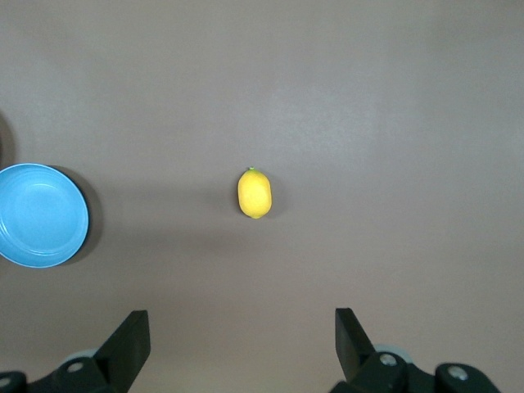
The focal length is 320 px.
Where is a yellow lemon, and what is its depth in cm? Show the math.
Pixel: (255, 192)
Edges: (254, 168), (254, 219)
Apparent size = 219 − 168 = 51 px
Physical size ≈ 9.1 cm
Depth = focal length × physical size ÷ apparent size = 320 × 9.1 ÷ 51 = 57.1 cm
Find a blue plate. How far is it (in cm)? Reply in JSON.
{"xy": [41, 216], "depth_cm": 60.5}
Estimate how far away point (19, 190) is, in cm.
59.8
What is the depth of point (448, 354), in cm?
65.8
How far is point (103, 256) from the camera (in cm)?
62.4
